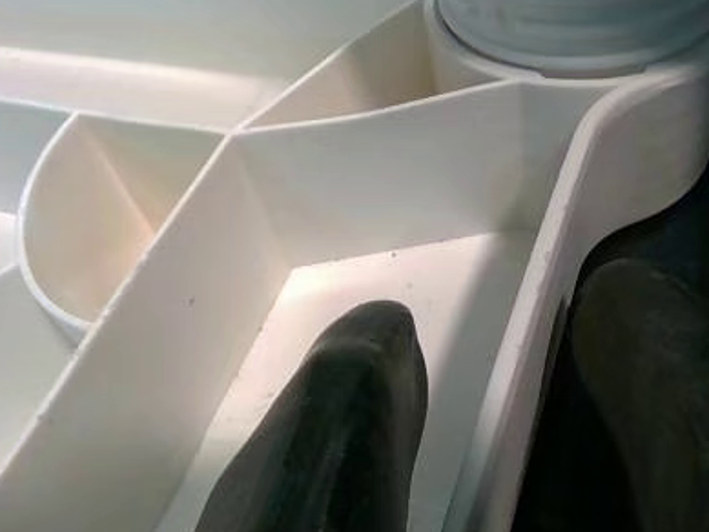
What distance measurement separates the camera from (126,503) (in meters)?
0.117

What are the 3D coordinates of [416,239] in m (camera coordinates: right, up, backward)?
(0.012, 0.005, -0.143)

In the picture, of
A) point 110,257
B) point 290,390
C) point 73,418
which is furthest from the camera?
point 110,257

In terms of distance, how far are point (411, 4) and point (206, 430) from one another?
0.087m

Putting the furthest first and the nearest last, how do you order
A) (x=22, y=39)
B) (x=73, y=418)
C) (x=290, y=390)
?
(x=22, y=39) > (x=73, y=418) > (x=290, y=390)

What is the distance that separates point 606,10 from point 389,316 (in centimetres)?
5.8

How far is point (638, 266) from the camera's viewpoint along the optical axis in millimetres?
96

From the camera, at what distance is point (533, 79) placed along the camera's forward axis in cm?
11.3

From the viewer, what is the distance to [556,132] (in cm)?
11.6

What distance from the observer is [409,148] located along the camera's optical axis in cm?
12.2

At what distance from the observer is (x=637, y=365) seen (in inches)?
2.96

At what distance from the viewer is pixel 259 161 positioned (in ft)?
0.438

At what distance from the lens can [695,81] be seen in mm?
112

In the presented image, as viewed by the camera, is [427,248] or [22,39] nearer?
[427,248]

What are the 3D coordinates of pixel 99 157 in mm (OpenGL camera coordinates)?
(-49, 21, -148)

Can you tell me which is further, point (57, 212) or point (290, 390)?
point (57, 212)

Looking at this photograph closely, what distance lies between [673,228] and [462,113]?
2.01 inches

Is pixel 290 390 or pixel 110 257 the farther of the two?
pixel 110 257

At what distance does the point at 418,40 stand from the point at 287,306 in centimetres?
5.9

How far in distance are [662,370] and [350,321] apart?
0.036 m

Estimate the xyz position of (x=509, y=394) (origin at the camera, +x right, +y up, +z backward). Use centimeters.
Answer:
(1.8, -1.5, -8.6)

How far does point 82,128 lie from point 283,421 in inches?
3.76

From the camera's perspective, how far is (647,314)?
7.9 cm
